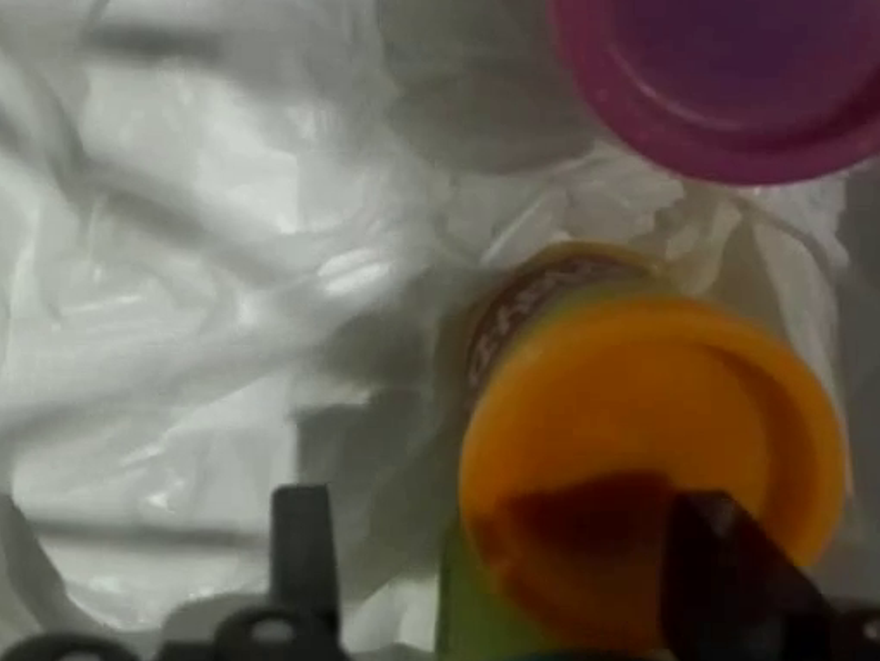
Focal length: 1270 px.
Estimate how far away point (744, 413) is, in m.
0.17
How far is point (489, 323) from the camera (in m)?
0.20
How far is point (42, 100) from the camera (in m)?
0.20
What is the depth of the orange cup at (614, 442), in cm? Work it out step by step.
Real size: about 4.8 cm
Opposite edges: (463, 529), (785, 345)
Size in the image = sqrt((785 - 463)^2 + (529 - 345)^2) = 371 px
Distance from the camera = focal length * real size / size in the image = 1270 * 4.8 / 371 = 16.4 cm
